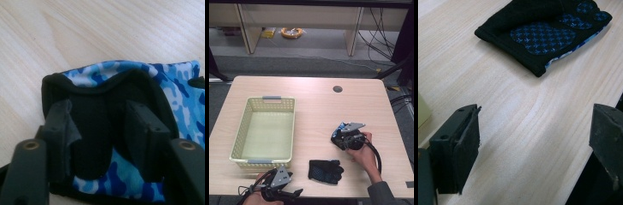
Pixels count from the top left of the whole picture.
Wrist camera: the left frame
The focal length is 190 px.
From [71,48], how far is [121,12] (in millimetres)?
60

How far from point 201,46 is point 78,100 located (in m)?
0.124

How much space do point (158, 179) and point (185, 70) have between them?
0.085 m

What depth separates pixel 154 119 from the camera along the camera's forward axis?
0.081m

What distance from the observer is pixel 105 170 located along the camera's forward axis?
0.083 metres

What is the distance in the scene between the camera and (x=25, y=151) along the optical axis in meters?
0.060

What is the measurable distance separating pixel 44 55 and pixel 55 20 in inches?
1.40

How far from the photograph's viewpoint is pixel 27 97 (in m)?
0.116

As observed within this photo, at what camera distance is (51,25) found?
0.143m

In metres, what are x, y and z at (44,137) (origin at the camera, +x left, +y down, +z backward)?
(0.022, 0.013, -0.068)

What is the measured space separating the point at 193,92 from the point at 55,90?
8.9 centimetres

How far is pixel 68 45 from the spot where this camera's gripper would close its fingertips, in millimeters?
59

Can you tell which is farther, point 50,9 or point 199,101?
point 50,9

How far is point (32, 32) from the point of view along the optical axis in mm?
137

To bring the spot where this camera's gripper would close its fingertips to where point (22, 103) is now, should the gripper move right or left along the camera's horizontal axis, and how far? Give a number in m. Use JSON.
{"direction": "left", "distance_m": 0.046}

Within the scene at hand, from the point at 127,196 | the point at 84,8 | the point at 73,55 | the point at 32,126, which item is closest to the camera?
the point at 127,196

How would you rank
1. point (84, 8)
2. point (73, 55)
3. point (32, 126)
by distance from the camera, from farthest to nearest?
1. point (84, 8)
2. point (73, 55)
3. point (32, 126)

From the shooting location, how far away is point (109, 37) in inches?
5.84

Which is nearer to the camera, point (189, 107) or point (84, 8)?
point (189, 107)

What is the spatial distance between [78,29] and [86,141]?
9.8cm

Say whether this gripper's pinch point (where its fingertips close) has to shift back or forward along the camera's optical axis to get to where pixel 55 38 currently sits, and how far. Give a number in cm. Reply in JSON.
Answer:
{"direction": "forward", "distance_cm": 2.6}

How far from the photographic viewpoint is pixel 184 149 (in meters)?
0.067

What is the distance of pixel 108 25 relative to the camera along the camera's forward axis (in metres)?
0.154

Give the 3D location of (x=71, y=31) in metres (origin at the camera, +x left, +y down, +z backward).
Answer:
(0.025, -0.056, -0.144)

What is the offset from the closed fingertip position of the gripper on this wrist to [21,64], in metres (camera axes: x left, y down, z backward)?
(0.051, -0.033, -0.012)

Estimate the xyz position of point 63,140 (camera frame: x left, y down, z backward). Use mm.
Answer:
(15, 14, -69)

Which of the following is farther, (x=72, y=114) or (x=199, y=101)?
(x=199, y=101)
